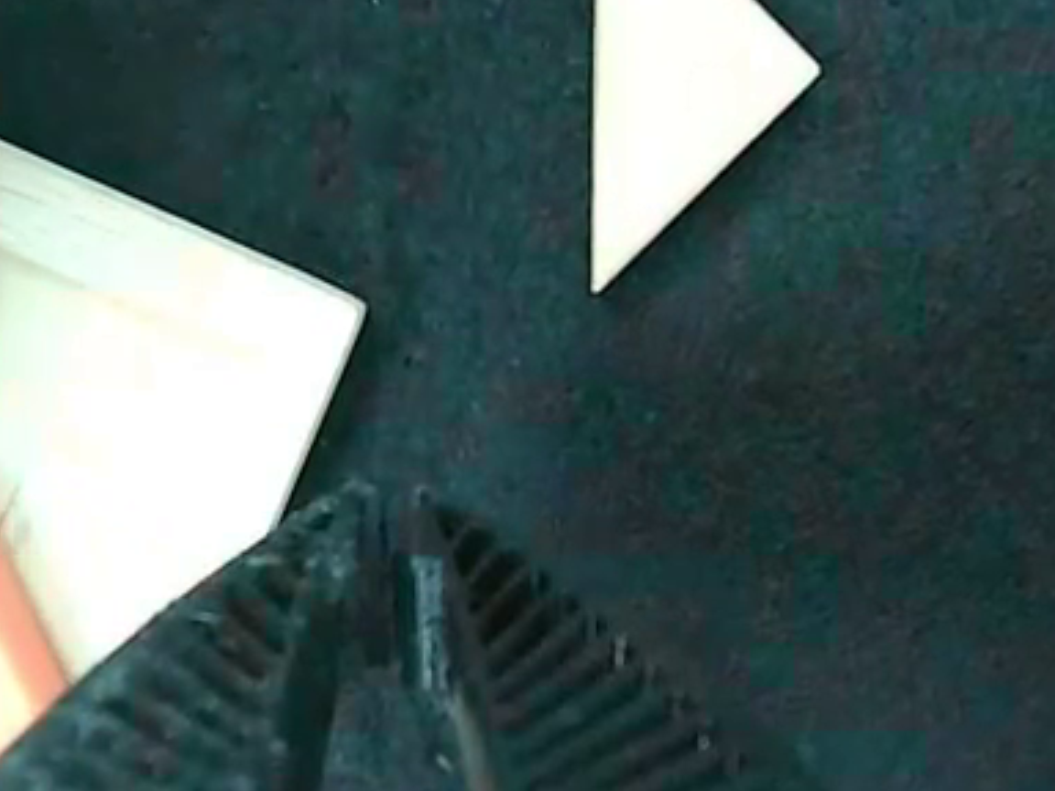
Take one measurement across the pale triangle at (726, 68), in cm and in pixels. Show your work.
True size ≈ 2.5 cm
Edge pixels: (591, 67), (819, 69)
Size in pixels = √((819 − 591)² + (69 − 67)²) = 228 px
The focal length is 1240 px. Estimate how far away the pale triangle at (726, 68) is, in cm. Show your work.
Depth = focal length × true size ÷ size in pixels = 1240 × 2.5 ÷ 228 = 13.6 cm
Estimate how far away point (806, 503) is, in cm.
15.1
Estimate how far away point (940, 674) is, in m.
0.153
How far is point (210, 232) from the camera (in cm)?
14.6
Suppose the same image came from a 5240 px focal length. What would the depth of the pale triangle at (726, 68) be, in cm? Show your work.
Depth = focal length × true size ÷ size in pixels = 5240 × 2.5 ÷ 228 = 57.5 cm
